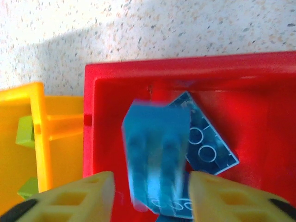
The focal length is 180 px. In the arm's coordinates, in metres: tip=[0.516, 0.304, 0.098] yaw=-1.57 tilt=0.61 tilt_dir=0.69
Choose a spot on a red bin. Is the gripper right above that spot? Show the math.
Red bin: pixel (99, 139)
Spot straight below the gripper: (154, 177)
Offset right in the picture ~ -0.038 m
Offset up in the picture ~ 0.018 m
Picture right, in the arm's axes = (cos(yaw), sin(yaw)) = (cos(-1.57), sin(-1.57)) = (0.001, -1.000)
Picture up, in the arm's axes = (-sin(yaw), cos(yaw)) = (1.000, 0.001)
Move = offset right * picture right + offset up * picture up = -0.038 * (0.001, -1.000) + 0.018 * (1.000, 0.001) = (0.018, 0.038) m
Goal = tip + move = (0.516, 0.304) + (0.018, 0.038) = (0.534, 0.342) m
Distance to move = sqrt(0.018**2 + 0.038**2) = 0.042 m
Lined up (within 0.02 m)? 0.042 >= 0.02, so no
